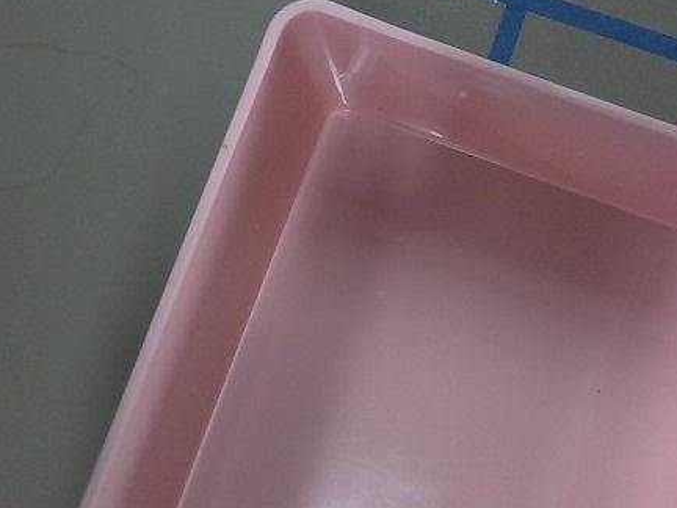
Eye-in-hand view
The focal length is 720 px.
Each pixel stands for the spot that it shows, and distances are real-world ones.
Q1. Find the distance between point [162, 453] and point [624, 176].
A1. roughly 0.204m

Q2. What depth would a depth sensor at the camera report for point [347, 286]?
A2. 0.324m, roughly.

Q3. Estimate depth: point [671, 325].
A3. Around 0.312m.

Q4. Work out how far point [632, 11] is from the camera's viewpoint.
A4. Around 0.317m.

